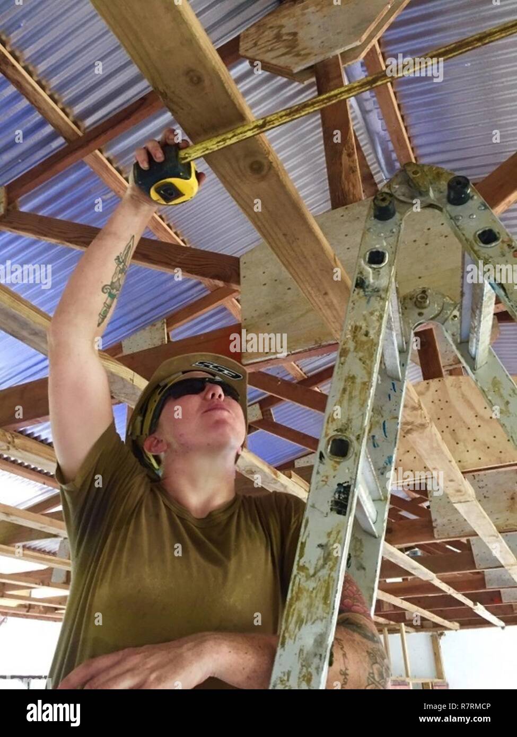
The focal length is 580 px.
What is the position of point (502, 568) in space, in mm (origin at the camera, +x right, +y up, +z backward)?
(2638, -2165, -6273)

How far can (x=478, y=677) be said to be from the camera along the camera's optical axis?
42.7 ft

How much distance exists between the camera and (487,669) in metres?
13.0

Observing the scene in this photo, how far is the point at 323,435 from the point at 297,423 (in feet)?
21.3

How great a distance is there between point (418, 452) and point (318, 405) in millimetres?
1943

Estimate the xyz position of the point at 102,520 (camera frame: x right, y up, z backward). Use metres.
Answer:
(-0.38, -0.37, -1.42)

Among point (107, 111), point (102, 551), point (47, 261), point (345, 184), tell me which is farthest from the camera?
point (47, 261)

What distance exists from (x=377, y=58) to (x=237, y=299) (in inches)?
86.5

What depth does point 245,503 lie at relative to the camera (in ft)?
5.22

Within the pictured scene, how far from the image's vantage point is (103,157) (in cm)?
366

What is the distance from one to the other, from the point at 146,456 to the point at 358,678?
815 mm

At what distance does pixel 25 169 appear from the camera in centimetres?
364

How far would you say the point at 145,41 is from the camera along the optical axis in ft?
3.16

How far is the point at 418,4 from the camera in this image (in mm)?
3266

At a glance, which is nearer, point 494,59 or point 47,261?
point 494,59

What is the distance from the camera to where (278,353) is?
2.66 metres

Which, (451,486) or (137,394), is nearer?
(137,394)

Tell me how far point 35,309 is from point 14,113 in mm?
2017

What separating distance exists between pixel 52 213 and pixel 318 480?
360 cm

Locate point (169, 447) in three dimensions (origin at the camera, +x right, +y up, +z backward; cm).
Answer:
(-25, -22, -162)

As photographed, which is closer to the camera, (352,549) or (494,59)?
(352,549)

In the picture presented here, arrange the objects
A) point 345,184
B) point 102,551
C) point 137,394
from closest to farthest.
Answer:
point 102,551 → point 137,394 → point 345,184

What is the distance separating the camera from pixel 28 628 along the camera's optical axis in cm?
1243
